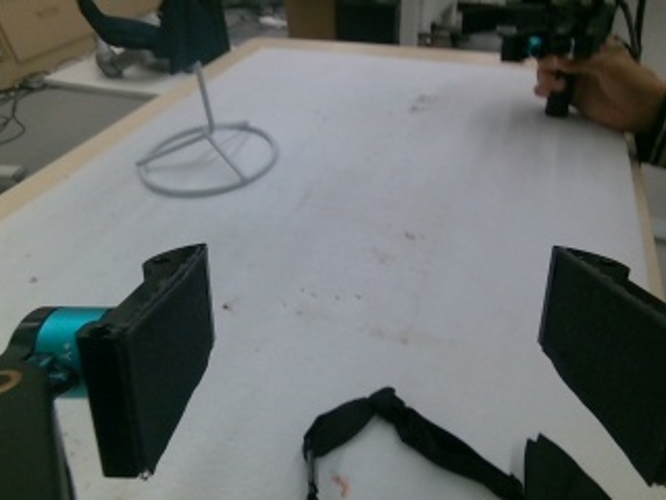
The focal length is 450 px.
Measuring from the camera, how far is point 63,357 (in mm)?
75

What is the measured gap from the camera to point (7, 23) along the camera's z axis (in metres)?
2.28

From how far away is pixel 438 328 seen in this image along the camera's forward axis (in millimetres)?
280

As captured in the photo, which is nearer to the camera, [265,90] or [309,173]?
[309,173]

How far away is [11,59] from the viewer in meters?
2.34

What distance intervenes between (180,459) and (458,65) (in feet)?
1.89

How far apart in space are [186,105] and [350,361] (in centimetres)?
42.2

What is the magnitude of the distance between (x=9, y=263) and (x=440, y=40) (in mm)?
2604

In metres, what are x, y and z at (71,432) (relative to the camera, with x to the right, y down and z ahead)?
(-0.140, 0.098, 0.241)

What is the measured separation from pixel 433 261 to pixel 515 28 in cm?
27.7

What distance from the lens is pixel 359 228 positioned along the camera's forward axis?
14.10 inches

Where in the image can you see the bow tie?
(413, 432)

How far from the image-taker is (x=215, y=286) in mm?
318

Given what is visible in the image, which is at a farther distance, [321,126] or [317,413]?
[321,126]

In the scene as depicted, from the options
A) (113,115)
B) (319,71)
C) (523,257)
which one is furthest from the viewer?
(113,115)

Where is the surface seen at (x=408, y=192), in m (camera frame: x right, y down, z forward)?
(0.065, -0.049, 0.390)

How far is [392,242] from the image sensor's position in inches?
13.51

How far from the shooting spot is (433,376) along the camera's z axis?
0.838 feet
